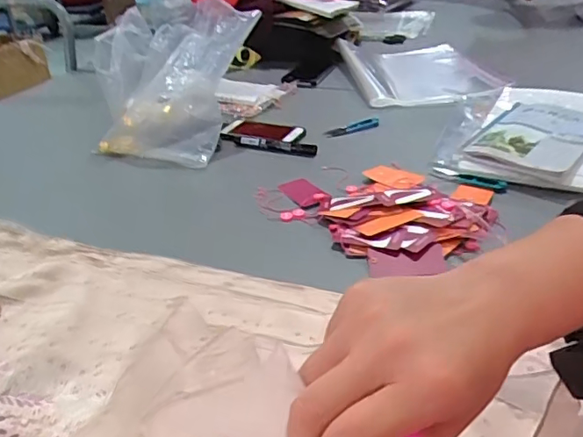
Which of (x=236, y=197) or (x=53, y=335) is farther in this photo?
(x=236, y=197)

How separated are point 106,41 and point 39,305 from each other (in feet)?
1.545

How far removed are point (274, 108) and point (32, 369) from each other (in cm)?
68.0

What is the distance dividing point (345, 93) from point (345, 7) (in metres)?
0.394

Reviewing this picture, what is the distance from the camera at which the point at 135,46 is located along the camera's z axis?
2.858ft

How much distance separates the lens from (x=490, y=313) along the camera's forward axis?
0.271m

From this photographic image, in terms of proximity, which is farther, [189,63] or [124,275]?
[189,63]

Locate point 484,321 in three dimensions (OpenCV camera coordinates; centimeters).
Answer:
(9.6, 5.2, 26.6)

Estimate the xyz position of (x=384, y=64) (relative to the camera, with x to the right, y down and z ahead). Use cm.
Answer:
(21.1, -35.0, 121.2)

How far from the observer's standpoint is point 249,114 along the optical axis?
0.975m

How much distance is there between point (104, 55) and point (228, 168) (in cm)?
25.2

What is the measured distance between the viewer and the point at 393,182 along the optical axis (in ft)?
2.315

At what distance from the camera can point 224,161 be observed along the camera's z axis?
0.799m

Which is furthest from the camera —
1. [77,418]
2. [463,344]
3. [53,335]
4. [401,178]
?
[401,178]

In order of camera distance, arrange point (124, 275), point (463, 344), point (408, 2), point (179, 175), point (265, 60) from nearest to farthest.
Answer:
point (463, 344)
point (124, 275)
point (179, 175)
point (265, 60)
point (408, 2)

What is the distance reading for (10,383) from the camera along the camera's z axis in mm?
425

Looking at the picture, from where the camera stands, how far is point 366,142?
0.907 meters

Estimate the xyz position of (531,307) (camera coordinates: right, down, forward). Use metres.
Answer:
(0.126, 0.047, 0.279)

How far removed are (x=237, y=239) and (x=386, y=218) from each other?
1.037 ft

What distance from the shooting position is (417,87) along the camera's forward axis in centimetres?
115.7

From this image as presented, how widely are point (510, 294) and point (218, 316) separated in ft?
0.944

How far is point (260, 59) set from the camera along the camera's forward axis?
1221mm
